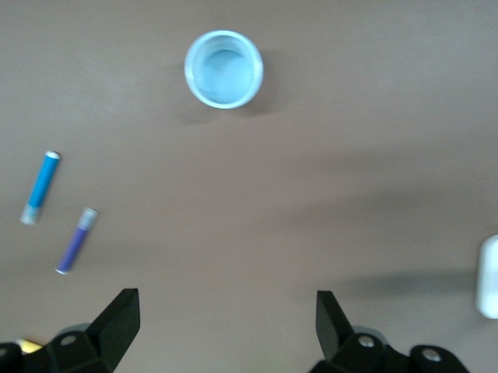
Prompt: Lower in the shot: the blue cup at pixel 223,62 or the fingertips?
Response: the fingertips

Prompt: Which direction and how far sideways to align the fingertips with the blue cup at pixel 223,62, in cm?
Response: 2.7 cm to the left

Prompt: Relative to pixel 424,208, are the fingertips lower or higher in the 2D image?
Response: lower

